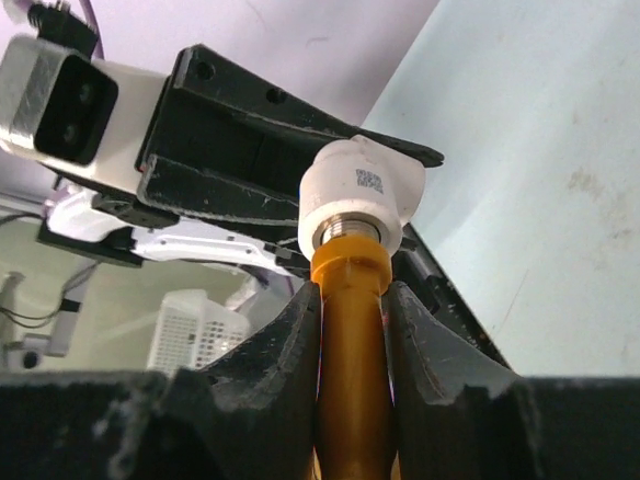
the spot at pixel [292, 79] camera distance:
73.9 cm
the spot at pixel [364, 434] z-depth:
10.5 cm
the spot at pixel [486, 295] range from camera:
46.3 cm
the spot at pixel [7, 318] distance to camera:
77.6 cm
the spot at pixel [41, 38]/the spot at pixel [445, 219] farther from lens:
The spot at pixel [445, 219]
measured depth of the spot at pixel [299, 104]:
21.7 cm
